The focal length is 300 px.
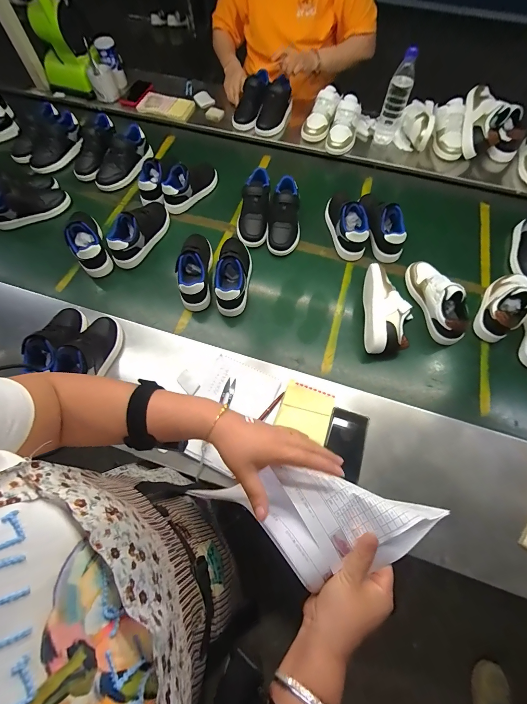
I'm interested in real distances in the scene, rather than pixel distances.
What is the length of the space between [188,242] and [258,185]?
24.1 centimetres

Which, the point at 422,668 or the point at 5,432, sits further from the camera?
the point at 422,668

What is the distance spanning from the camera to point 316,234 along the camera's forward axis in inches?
44.30

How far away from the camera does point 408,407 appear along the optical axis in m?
0.61

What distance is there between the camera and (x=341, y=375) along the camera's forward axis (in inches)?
26.94

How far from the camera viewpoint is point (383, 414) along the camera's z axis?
0.60 m

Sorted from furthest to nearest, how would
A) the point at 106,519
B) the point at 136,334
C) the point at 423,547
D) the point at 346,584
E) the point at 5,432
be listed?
the point at 136,334, the point at 423,547, the point at 346,584, the point at 5,432, the point at 106,519

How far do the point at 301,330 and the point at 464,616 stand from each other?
1.09 meters

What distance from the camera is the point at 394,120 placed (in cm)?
90.2

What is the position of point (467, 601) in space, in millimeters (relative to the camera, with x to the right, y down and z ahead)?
(660, 804, 960)

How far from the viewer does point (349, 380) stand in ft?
2.24

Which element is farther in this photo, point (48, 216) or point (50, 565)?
point (48, 216)

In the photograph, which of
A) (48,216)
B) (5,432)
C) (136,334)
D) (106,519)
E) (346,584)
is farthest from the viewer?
(48,216)

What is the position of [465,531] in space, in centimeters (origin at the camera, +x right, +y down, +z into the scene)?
(36.3, 32.3, 53.5)

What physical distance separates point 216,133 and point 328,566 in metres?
1.21

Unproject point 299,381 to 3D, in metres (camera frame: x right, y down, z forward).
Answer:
(0.076, 0.063, 0.624)

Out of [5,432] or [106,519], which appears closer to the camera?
[106,519]

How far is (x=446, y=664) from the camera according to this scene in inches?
38.44

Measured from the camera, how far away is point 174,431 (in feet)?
1.12

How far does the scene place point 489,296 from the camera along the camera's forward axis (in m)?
0.73

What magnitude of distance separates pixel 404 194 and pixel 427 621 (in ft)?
4.60

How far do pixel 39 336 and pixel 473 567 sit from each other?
0.89 meters

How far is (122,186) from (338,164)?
68.6 cm
